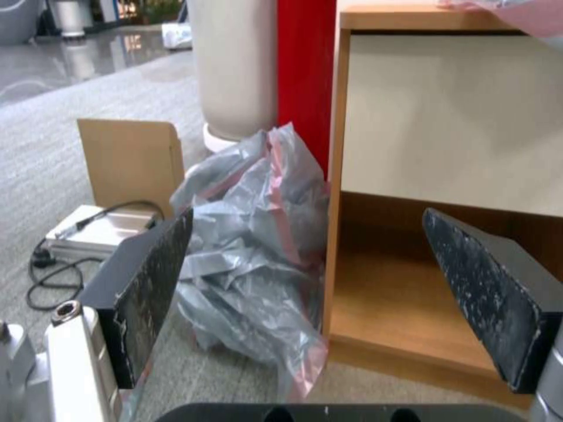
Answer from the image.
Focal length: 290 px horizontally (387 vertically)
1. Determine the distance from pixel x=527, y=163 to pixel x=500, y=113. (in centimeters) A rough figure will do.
about 6 cm
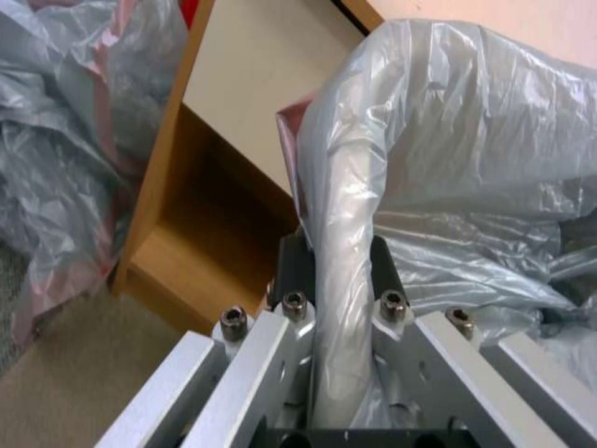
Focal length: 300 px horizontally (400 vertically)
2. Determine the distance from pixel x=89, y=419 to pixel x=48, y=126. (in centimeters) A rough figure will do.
about 25 cm
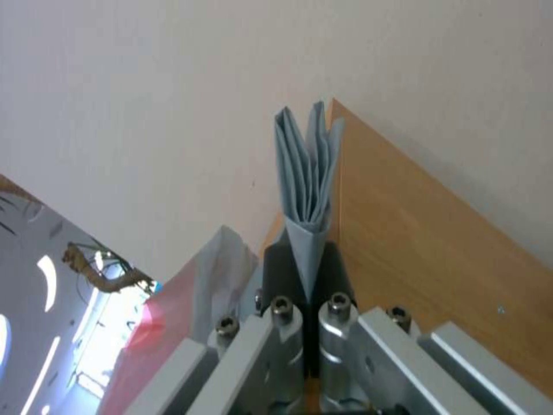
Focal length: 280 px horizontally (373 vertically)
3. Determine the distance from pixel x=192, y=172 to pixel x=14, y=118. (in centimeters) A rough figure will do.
about 31 cm
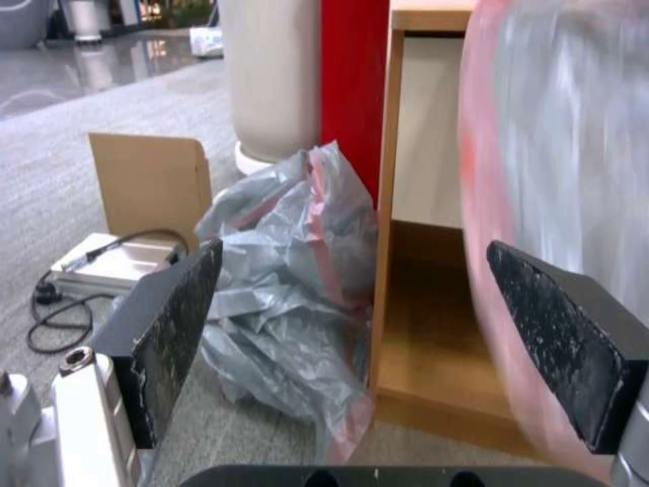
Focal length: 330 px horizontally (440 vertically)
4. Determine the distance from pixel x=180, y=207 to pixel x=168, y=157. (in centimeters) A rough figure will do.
about 9 cm
